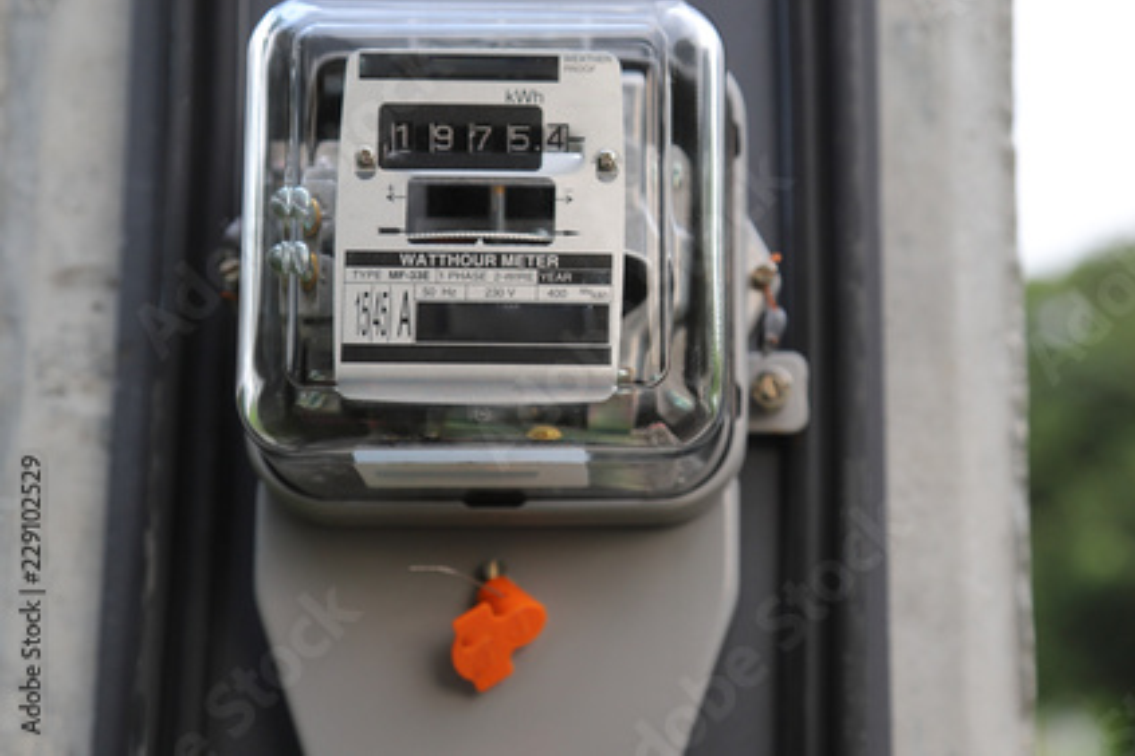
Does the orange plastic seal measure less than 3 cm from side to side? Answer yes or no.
Yes
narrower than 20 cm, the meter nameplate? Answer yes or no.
Yes
